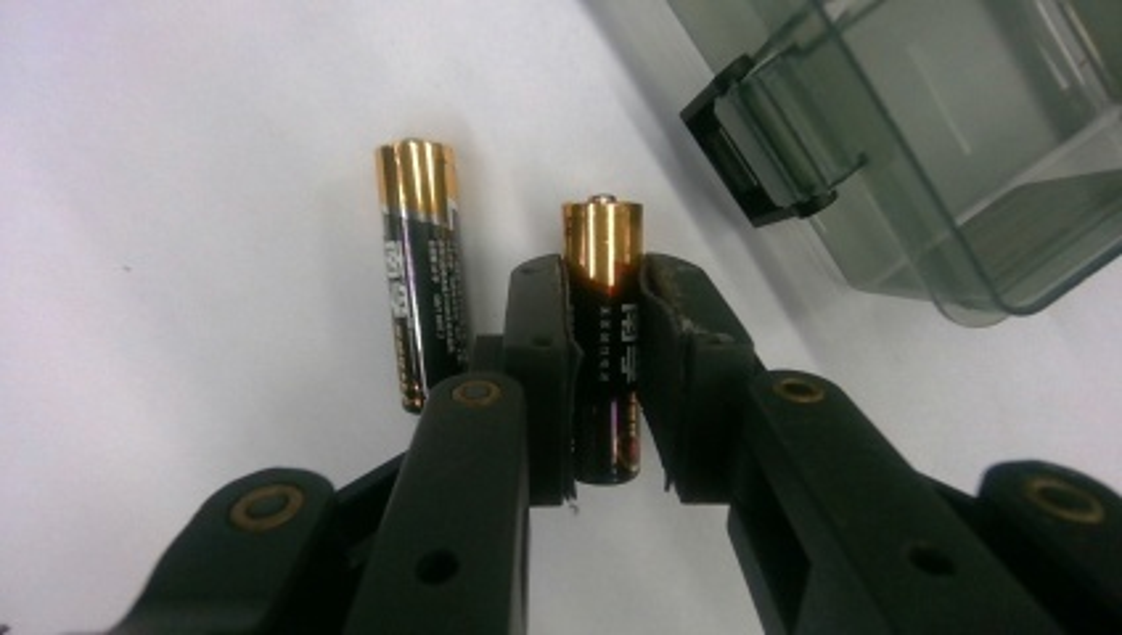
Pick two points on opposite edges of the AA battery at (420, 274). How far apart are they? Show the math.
Real size ≈ 1.3 cm
Edge pixels: (389, 278), (460, 271)
Apparent size = √((460 - 389)² + (278 - 271)²) = 71 px
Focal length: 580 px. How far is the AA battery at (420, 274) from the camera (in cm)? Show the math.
Depth = focal length × real size / apparent size = 580 × 1.3 / 71 = 10.6 cm
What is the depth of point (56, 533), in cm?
11.7
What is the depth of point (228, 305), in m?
0.114
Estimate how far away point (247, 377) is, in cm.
11.5
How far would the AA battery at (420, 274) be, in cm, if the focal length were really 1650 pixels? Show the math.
Depth = focal length × real size / apparent size = 1650 × 1.3 / 71 = 30.2 cm
